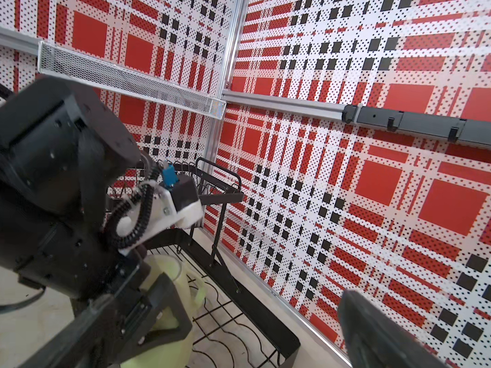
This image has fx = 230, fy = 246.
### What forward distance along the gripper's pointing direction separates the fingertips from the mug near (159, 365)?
74 mm

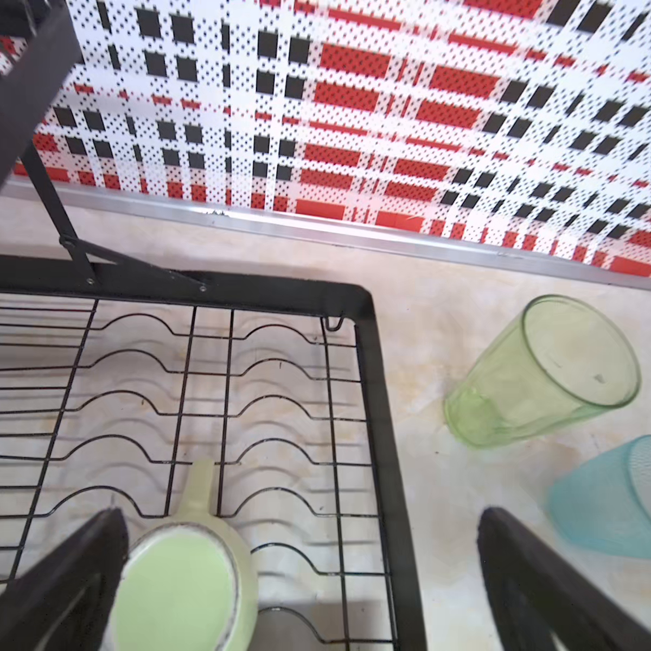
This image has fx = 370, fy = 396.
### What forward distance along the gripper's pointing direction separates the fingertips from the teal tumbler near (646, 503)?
106 mm

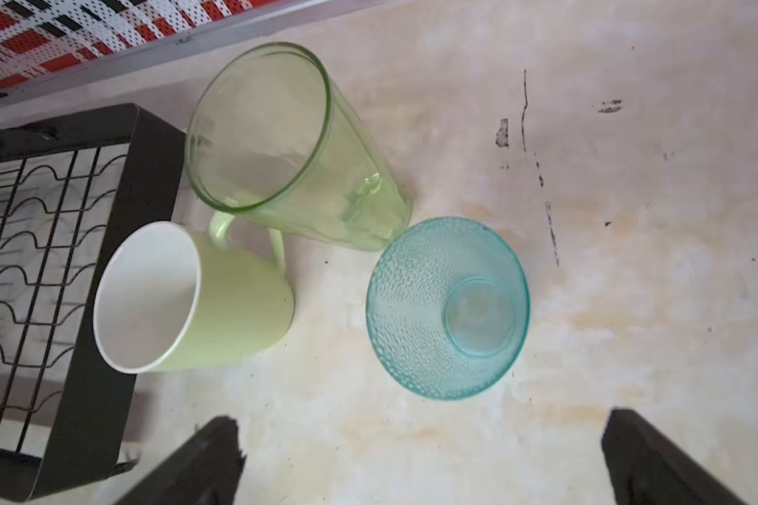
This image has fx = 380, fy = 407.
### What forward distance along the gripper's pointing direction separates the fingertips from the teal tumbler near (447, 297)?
166 mm

